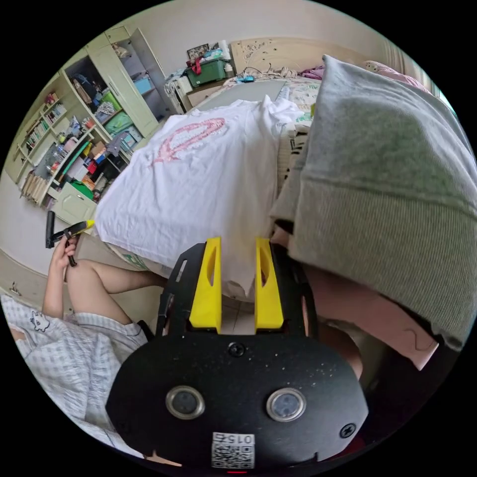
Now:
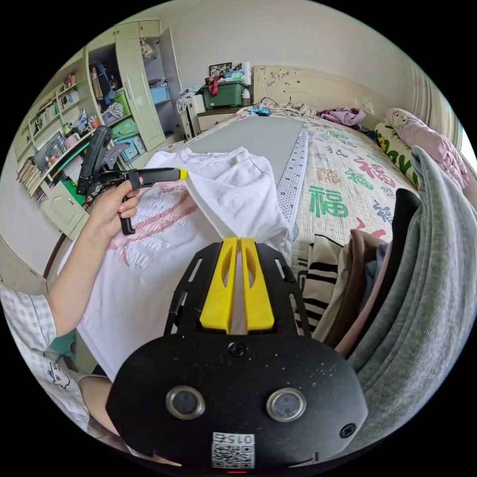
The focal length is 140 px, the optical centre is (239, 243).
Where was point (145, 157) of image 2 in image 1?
[146, 143]
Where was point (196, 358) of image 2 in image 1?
on the gripper
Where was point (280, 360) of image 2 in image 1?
on the gripper
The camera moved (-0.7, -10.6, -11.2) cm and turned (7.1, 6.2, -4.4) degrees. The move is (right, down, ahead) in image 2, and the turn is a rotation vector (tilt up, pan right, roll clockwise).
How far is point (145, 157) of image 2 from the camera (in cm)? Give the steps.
Same point in image 1: (146, 143)
Lens distortion: too large to triangulate
Estimated depth ≈ 176.3 cm
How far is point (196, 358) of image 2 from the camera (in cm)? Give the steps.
Same point in image 1: it moves with the camera, so can't triangulate
Estimated depth ≈ 4.1 cm
